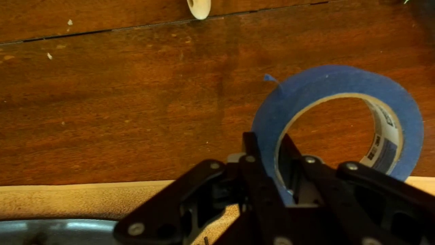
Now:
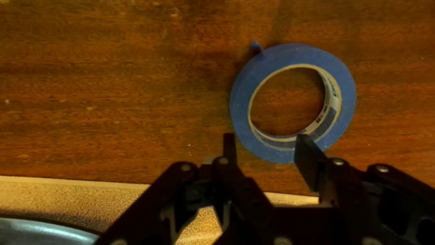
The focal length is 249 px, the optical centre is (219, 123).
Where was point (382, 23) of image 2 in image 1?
[346, 29]
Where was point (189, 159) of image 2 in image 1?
[209, 155]
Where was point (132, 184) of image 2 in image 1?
[163, 181]
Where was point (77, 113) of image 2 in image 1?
[117, 126]
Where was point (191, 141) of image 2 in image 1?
[209, 138]
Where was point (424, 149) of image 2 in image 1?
hidden
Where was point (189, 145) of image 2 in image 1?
[207, 142]
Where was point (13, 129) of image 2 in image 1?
[67, 145]
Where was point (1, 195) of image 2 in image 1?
[59, 202]
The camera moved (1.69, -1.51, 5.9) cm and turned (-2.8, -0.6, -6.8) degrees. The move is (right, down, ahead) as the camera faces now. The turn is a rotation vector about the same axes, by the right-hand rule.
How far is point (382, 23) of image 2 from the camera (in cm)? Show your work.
Same point in image 1: (346, 29)
Lens distortion: small
Without the rotation = (346, 29) rotated by (2.8, 0.6, 6.8) degrees = (363, 31)
Disparity in x = 363 - 382 = -19 px
Pixels from centre = 363 - 219 = 144 px
Depth = (focal length * move right - pixels from centre * move ahead) / disparity = (249 * 1.69 - 144 * 5.9) / (-19) = (420.81 - 849.6) / (-19) = -428.79 / (-19) = 22.6 cm
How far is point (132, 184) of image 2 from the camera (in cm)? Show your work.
Same point in image 1: (163, 181)
Lens distortion: small
Without the rotation = (163, 181) rotated by (2.8, 0.6, 6.8) degrees = (161, 161)
Disparity in x = 161 - 132 = 29 px
Pixels from centre = 161 - 219 = -58 px
Depth = (focal length * move right - pixels from centre * move ahead) / disparity = (249 * 1.69 - (-58) * 5.9) / 29 = (420.81 - (-342.2)) / 29 = 763.01 / 29 = 26.3 cm
